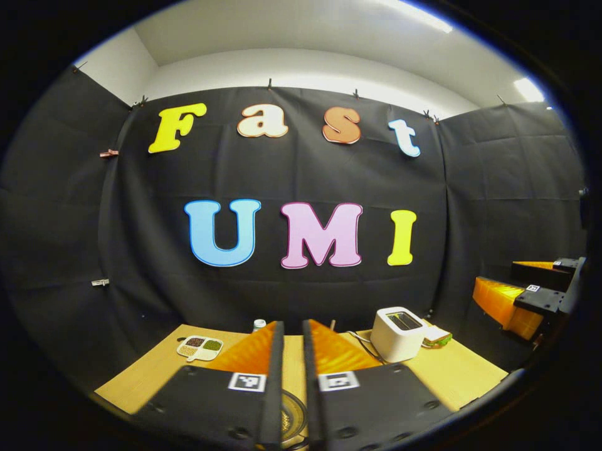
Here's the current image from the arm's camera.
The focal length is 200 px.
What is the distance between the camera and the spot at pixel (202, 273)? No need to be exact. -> About 775 mm
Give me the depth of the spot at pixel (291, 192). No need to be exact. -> About 848 mm
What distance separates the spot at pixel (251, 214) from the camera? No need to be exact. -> About 818 mm
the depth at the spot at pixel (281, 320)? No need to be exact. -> About 823 mm
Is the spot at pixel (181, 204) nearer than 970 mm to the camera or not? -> Yes
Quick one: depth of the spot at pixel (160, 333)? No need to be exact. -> About 696 mm
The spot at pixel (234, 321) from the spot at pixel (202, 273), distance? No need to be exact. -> About 291 mm
